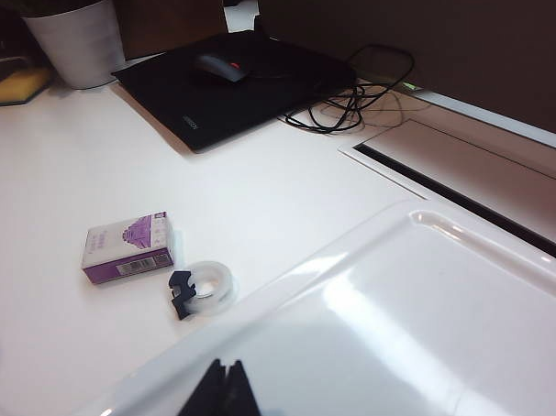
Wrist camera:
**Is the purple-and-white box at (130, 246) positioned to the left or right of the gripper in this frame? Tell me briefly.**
It's left for the purple-and-white box.

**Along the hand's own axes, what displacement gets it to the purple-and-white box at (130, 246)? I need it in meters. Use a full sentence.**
It's 0.116 meters to the left, 0.133 meters down and 0.233 meters forward in the gripper's frame.

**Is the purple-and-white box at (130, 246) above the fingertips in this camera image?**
Yes.

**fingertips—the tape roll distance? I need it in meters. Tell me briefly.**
Close to 0.247 meters.

